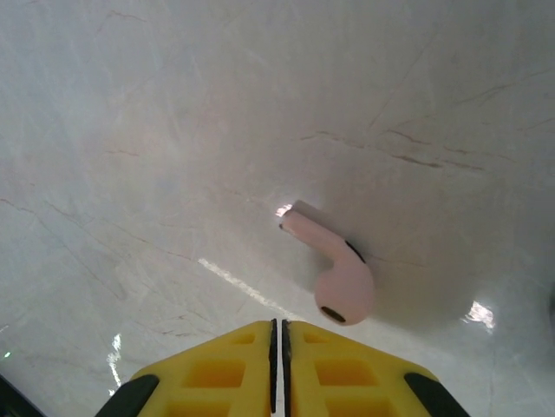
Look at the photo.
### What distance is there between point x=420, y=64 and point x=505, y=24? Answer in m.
0.014

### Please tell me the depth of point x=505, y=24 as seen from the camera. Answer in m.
0.058

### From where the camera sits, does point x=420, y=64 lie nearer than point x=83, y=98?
yes

